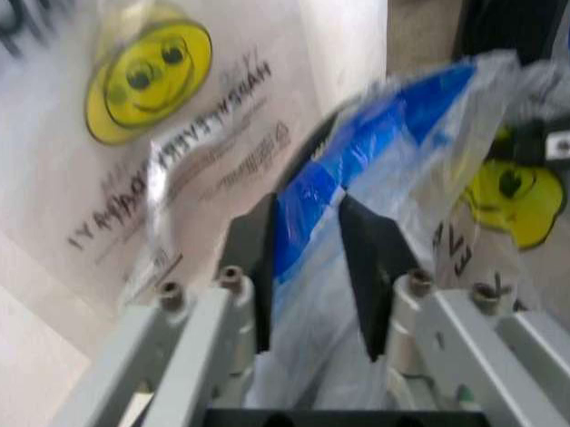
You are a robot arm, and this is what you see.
Taking 40 cm as the threshold, is the spot at pixel (18, 43) beyond it from the camera? Write 1 for yes and 0 for no. Answer: 0
Check which of the spot at pixel (236, 328) and the spot at pixel (337, 19) is farther from the camera. Answer: the spot at pixel (337, 19)
How much distance separates the camera from the spot at pixel (79, 256) in centimeters? Roughly is fine. Answer: ~27 cm
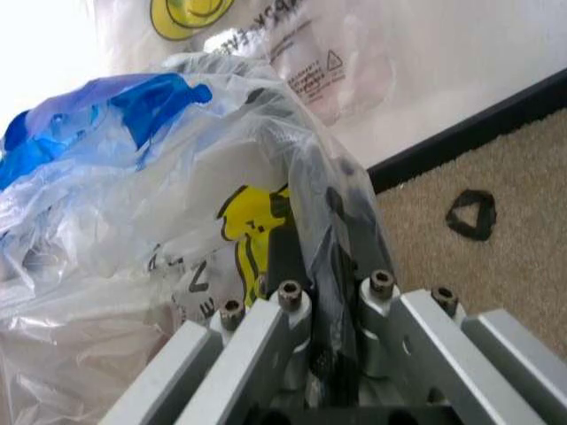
Taking 7 cm as the threshold, is the spot at pixel (171, 133) beyond it from the camera? Write 1 for yes and 0 for no. Answer: 1
Check which of the spot at pixel (407, 257) and the spot at pixel (169, 262) is farther from the camera. Answer: the spot at pixel (407, 257)
How much distance separates the camera from the spot at pixel (28, 98) in centimeters? Roughly is fine. Answer: ~44 cm
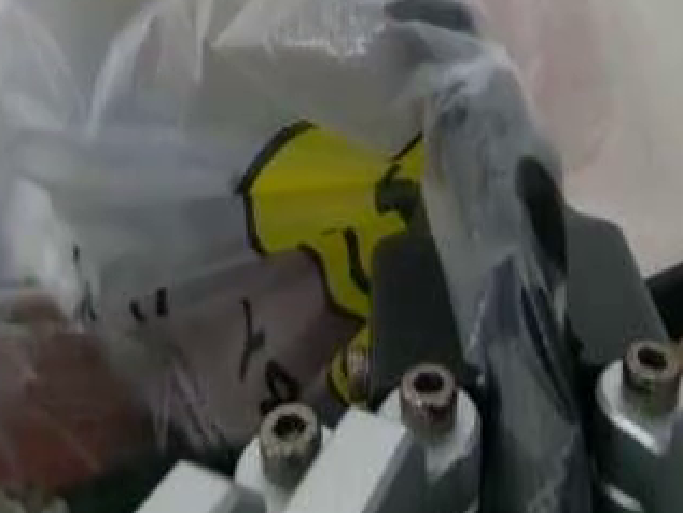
Taking 22 cm as the threshold, is the spot at pixel (668, 248) beyond it from the camera? Write 1 for yes and 0 for no. Answer: 1
How much distance separates the camera from the spot at pixel (634, 5) in centimeters? Roughly is fine. Answer: ~40 cm
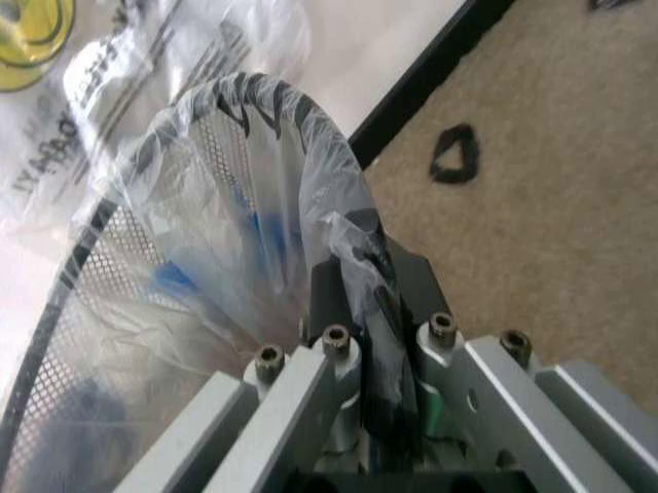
Taking 67 cm as the threshold, is the spot at pixel (74, 32) beyond it from the camera? Write 1 for yes and 0 for no. Answer: 0
How much distance separates the camera from the spot at pixel (16, 337) in centimeters? Roughly is fine. Answer: ~48 cm
